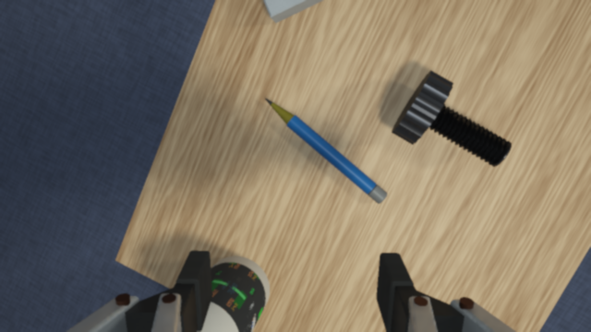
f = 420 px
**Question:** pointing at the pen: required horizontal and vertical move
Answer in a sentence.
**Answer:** Aiming the tool tip at the pen without moving forward requires 2.7 centimeters to the right and 0.9 centimeters up.

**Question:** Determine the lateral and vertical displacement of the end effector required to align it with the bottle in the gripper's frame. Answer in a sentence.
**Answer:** In the plane at right angles to the fingers, the tool must move to align with the bottle by 3.9 centimeters to the left and 7.2 centimeters down.

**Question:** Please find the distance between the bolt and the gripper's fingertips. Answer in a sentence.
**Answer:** The distance separating the bolt from the fingertips is 15.9 centimeters.

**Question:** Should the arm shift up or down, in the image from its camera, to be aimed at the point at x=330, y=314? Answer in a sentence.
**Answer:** In my own camera frame, to point at the point at x=330, y=314 I have to go down.

